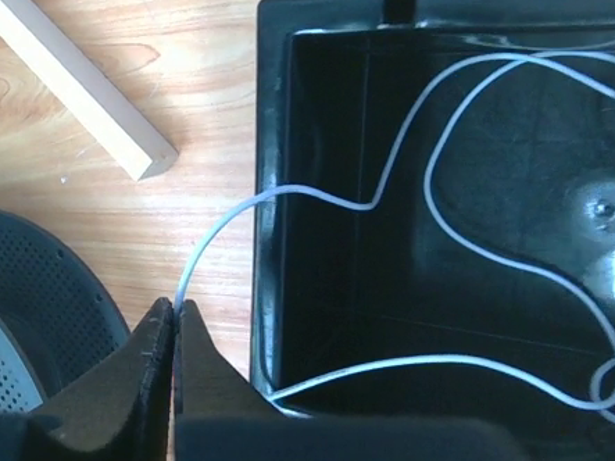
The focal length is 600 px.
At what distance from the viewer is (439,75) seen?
0.697 ft

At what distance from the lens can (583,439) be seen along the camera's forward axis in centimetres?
17.6

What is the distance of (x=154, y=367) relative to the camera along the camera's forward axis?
0.094 metres

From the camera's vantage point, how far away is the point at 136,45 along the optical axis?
0.250 meters

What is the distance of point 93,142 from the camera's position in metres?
0.268

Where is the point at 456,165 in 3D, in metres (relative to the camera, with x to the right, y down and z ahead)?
(0.050, -0.023, 0.221)

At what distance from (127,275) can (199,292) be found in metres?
0.040

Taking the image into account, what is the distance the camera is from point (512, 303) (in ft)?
0.736

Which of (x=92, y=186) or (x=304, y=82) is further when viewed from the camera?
(x=92, y=186)

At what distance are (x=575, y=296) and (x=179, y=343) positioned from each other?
0.156 metres

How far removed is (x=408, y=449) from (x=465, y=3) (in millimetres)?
126

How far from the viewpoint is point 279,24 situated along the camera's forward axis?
150 mm

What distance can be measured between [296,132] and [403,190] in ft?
0.258

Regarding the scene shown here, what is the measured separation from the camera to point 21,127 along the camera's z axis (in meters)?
0.279

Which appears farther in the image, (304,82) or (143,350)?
(304,82)

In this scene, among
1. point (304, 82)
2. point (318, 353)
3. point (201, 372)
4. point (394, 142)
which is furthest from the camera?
point (394, 142)

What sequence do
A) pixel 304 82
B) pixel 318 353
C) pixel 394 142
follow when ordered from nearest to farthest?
pixel 304 82 → pixel 318 353 → pixel 394 142

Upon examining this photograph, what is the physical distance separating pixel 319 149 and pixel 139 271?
0.458 ft

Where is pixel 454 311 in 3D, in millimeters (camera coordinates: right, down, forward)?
(52, 30, 230)

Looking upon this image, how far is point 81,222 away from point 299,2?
0.180 metres

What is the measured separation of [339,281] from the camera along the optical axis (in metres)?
0.216

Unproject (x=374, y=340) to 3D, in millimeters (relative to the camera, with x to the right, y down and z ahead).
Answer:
(23, 41, 229)

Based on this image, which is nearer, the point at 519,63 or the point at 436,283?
the point at 519,63
